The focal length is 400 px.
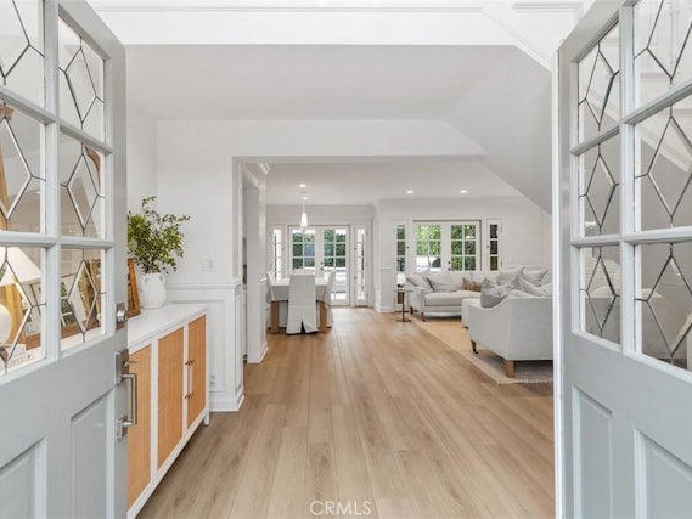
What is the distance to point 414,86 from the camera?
2441 millimetres

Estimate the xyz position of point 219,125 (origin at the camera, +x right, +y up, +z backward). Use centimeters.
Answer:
(-98, 104, -311)

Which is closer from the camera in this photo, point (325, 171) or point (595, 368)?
point (595, 368)

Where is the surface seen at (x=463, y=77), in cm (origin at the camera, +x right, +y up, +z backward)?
(66, 103, -230)

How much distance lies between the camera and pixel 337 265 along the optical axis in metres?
9.54

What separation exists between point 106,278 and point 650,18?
1608mm

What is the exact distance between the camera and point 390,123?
10.3 ft

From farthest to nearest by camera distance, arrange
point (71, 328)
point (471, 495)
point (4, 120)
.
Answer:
point (471, 495), point (71, 328), point (4, 120)

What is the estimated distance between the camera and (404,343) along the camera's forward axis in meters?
5.52

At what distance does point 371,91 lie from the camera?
251 centimetres

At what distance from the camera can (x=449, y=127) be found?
10.3 ft

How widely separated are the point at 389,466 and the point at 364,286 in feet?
24.1

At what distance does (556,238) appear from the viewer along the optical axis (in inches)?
55.7

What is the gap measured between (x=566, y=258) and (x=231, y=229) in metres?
2.43

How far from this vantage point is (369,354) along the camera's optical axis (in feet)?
16.1

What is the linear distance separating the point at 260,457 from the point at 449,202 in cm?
748

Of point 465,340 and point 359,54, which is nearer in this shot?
point 359,54

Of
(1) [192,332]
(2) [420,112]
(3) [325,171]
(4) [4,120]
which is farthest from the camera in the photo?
(3) [325,171]

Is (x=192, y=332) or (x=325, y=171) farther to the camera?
(x=325, y=171)

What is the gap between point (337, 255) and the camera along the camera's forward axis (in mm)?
9537

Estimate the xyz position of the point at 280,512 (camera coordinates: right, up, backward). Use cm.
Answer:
(-30, -117, -185)

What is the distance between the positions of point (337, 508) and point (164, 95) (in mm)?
2567

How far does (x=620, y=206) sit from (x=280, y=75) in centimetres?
185
